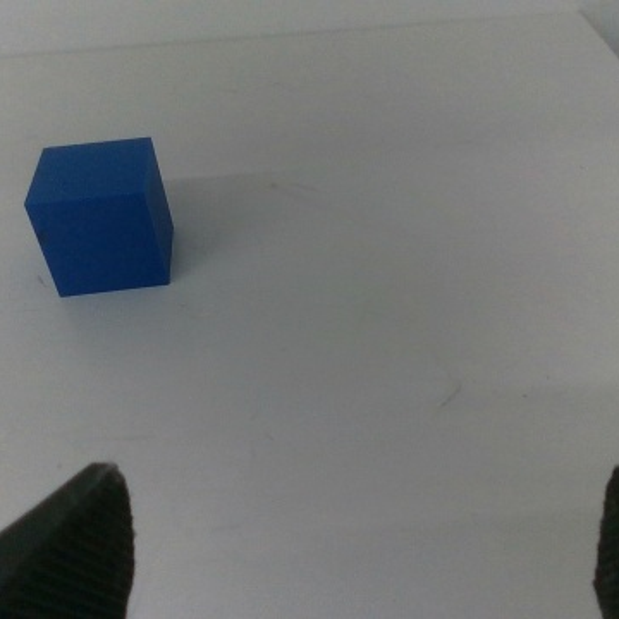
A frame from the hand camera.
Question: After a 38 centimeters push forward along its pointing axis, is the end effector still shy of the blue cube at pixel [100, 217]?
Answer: no

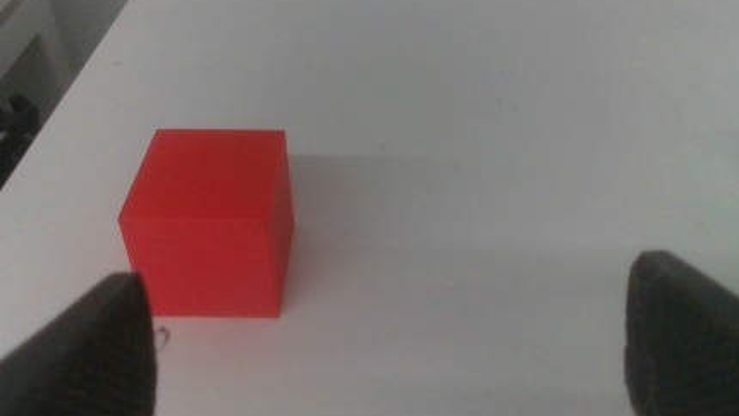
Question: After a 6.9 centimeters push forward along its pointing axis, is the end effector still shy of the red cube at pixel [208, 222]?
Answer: yes

